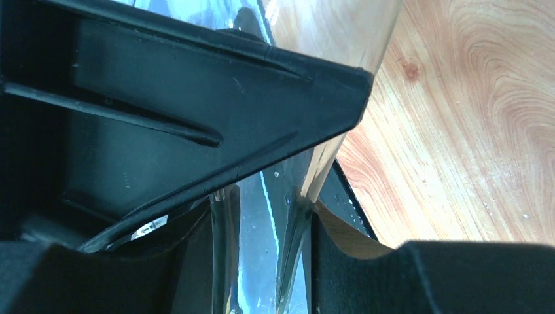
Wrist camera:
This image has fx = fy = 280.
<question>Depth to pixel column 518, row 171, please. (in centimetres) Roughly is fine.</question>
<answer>21cm</answer>
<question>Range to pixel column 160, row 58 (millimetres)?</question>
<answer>78mm</answer>
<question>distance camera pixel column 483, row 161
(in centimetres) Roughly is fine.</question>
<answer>22cm</answer>
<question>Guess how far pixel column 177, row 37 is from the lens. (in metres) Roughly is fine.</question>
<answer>0.07m</answer>
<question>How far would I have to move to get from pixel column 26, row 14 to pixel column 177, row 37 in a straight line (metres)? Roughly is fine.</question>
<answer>0.04m</answer>
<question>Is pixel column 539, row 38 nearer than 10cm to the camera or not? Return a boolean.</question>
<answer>false</answer>
